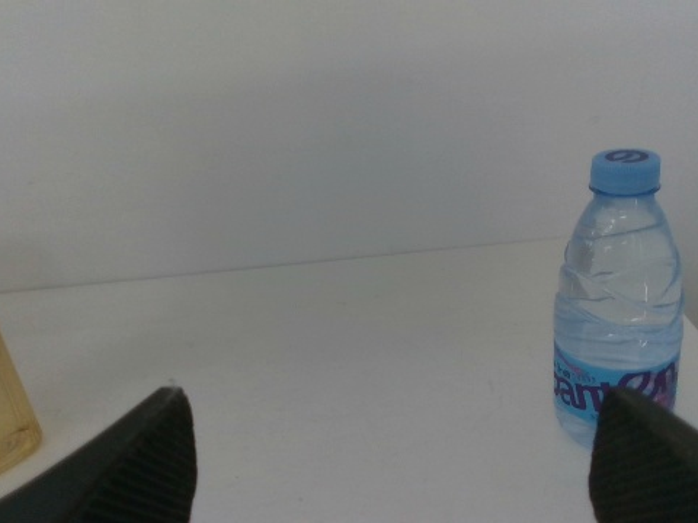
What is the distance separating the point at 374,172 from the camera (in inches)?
24.16

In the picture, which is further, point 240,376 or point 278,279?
point 278,279

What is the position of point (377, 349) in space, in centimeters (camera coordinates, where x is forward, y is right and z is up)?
(49.6, 2.1, -6.7)

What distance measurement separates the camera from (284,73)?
0.575 meters

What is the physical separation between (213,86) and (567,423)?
0.403m

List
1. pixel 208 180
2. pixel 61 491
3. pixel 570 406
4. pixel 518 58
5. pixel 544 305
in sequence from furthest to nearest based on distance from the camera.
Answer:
pixel 208 180
pixel 518 58
pixel 544 305
pixel 570 406
pixel 61 491

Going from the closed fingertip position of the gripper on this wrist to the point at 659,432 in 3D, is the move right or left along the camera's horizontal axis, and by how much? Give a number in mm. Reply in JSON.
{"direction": "right", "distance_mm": 38}

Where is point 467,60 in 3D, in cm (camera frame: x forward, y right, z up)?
(57.0, 10.2, 17.4)

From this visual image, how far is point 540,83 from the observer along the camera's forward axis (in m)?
0.578

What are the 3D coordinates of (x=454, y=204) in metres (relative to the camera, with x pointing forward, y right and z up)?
(0.627, 0.101, 0.055)

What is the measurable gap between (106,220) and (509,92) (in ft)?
1.297

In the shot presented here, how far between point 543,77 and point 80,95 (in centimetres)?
40.7

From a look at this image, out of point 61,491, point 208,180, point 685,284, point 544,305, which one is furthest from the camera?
point 685,284

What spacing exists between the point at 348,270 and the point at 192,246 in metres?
0.156

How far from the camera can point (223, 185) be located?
620 mm

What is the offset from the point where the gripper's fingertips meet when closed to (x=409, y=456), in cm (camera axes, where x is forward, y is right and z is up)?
(26.6, 2.8, -8.2)

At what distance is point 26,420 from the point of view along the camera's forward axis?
1.409 ft

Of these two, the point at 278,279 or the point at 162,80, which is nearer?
the point at 162,80

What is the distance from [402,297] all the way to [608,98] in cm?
25.4

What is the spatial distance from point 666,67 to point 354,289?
0.333 m

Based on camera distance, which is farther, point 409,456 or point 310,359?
point 310,359

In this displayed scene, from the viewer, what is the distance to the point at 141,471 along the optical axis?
94 mm

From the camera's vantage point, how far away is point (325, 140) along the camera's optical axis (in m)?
0.601

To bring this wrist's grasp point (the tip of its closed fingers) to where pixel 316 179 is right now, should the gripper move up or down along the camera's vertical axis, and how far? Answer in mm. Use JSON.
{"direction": "up", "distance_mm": 110}

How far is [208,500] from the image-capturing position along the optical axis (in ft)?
1.221

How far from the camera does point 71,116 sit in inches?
23.39

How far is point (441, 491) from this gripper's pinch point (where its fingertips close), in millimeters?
260
